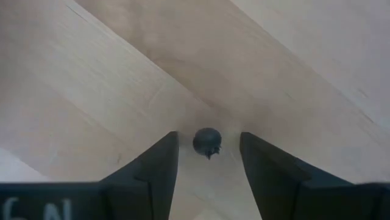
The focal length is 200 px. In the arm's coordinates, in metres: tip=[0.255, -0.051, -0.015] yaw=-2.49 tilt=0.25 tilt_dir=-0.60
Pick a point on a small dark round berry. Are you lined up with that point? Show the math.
Small dark round berry: pixel (207, 141)
Going straight down, the gripper lands at: (214, 144)
Error right in the picture: about -0.003 m
Error up in the picture: about 0.004 m
Picture right, in the arm's axes = (cos(yaw), sin(yaw)) = (cos(-2.49), sin(-2.49)) = (-0.795, -0.606)
Picture up, in the arm's axes = (-sin(yaw), cos(yaw)) = (0.606, -0.795)
Move = error right * picture right + error up * picture up = -0.003 * (-0.795, -0.606) + 0.004 * (0.606, -0.795) = (0.005, -0.001) m
Target = tip + move = (0.255, -0.051) + (0.005, -0.001) = (0.260, -0.052) m
Distance to move = sqrt(0.005^2 + (-0.001)^2) = 0.005 m
Lined up (within 0.02 m)? 0.005 < 0.02, so yes
